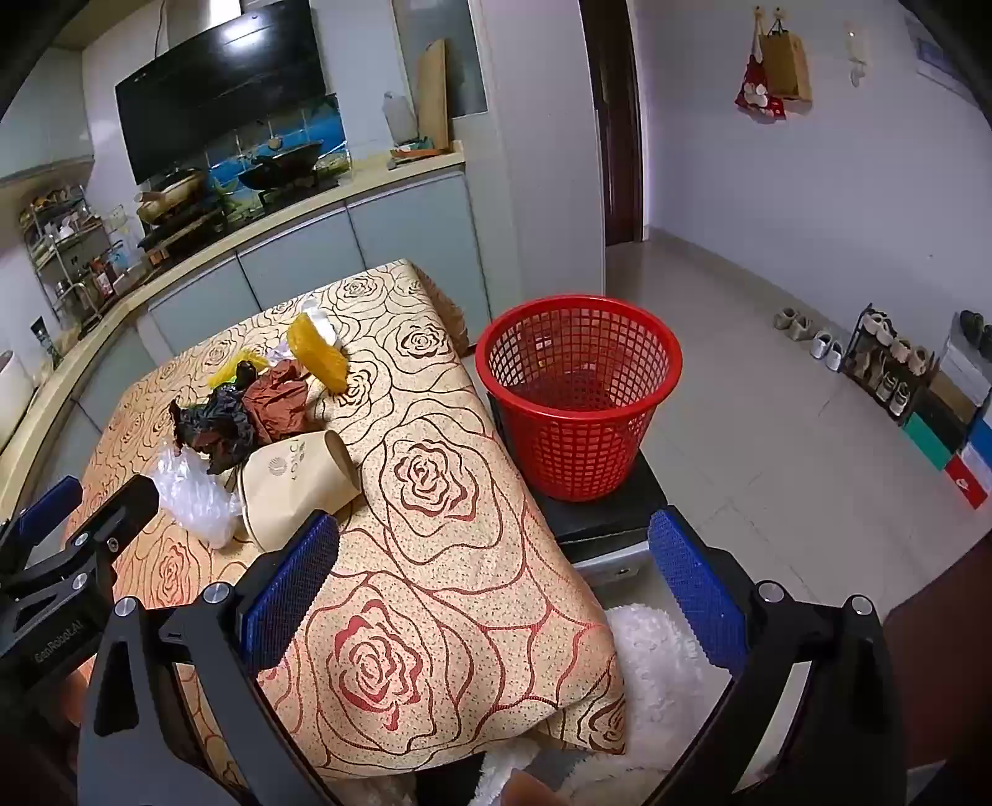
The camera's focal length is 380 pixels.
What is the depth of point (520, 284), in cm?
109.4
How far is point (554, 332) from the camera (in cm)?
46.2
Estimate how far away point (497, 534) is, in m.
0.23
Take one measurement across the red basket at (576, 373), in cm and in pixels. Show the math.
Real size ≈ 19.0 cm
Edge pixels: (479, 339), (645, 429)
Size in the image = √((645 - 479)² + (429 - 339)²) = 189 px
